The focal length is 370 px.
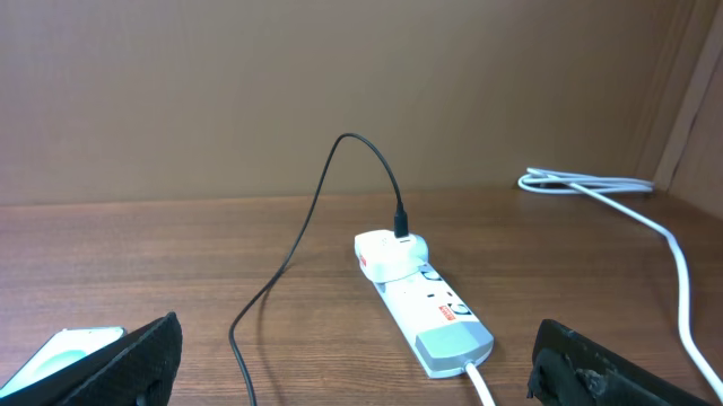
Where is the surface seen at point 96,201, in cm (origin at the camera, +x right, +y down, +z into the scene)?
(-45.7, -0.1, 63.5)

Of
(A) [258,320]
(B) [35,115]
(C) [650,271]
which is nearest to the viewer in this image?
(A) [258,320]

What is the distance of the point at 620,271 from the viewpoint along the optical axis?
41.5 cm

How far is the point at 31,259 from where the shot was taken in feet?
1.55

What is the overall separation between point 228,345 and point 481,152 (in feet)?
1.60

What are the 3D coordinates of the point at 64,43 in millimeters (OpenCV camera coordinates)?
(-424, -230, 525)

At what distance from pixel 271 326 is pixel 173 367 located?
275 millimetres

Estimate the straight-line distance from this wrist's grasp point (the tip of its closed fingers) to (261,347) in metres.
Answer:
0.27

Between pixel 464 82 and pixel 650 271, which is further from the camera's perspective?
pixel 464 82

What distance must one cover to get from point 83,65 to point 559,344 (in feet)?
2.25

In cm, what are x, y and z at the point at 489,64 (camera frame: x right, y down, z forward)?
(20.2, -21.1, 56.0)

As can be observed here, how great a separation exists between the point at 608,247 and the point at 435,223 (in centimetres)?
21.8

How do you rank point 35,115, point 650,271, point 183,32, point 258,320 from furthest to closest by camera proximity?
point 35,115 → point 183,32 → point 650,271 → point 258,320

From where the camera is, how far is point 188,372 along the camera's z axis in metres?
0.31

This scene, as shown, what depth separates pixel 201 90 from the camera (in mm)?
561

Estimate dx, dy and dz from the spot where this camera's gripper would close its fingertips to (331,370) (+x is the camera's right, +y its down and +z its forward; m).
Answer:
(-0.022, 0.106, 0.210)

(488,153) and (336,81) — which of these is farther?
(488,153)

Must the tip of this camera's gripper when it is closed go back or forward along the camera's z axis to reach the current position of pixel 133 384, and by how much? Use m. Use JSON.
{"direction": "back", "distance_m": 0.018}

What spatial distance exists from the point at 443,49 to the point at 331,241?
33.2 cm

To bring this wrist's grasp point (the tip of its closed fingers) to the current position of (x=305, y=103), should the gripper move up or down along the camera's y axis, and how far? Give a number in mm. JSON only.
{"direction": "up", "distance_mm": 190}

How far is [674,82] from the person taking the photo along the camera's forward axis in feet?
1.88

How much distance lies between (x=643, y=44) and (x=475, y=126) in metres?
0.27

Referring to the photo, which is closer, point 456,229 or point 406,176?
point 456,229

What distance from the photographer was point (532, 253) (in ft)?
1.49

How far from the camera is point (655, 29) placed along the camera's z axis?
21.47 inches

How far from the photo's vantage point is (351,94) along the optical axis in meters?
0.57

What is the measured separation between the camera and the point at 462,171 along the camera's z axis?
2.090ft
